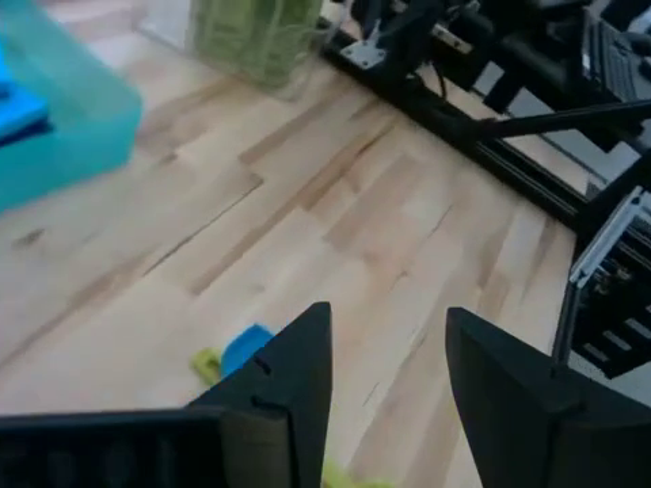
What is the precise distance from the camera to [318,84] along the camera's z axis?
625 mm

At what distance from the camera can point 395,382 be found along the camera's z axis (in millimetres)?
385

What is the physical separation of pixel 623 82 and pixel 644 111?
39.4cm

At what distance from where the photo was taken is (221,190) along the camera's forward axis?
0.455 metres

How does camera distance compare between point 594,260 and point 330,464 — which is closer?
point 330,464

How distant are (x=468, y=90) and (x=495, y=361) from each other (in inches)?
32.42

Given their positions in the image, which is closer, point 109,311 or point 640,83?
point 109,311

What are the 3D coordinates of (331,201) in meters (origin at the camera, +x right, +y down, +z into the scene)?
(0.008, -0.048, 0.496)

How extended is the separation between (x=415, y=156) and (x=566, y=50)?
0.504 m

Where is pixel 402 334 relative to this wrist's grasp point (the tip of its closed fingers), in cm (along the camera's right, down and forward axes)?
(5.7, 6.7, 30.9)

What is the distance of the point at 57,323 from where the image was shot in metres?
0.331

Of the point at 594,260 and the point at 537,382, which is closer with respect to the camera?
the point at 537,382

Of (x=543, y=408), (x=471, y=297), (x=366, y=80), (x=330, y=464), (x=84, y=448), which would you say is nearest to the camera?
(x=84, y=448)

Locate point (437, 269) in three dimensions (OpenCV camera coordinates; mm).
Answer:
(126, 28, 485)

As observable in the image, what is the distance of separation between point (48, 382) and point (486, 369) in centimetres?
32.2

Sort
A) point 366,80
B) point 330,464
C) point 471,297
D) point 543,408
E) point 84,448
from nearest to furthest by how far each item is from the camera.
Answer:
point 84,448, point 543,408, point 330,464, point 471,297, point 366,80

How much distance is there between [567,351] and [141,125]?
52.5 centimetres

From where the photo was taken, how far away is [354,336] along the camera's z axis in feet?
1.312

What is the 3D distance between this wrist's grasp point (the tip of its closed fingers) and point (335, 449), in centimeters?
26.6

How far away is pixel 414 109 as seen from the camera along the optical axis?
2.123ft

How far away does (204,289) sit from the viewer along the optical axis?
38.3cm

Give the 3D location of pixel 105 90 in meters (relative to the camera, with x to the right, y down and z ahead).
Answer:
(-0.206, -0.144, 0.425)

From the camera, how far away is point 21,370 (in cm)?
30.6

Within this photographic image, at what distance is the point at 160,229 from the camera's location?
1.328 feet

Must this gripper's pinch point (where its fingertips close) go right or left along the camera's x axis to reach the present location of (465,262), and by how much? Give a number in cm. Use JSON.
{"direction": "right", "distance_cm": 14.8}

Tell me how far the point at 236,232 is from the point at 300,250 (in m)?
0.064

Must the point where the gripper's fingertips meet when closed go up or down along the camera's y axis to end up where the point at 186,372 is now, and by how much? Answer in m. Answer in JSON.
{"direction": "down", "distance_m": 0.077}
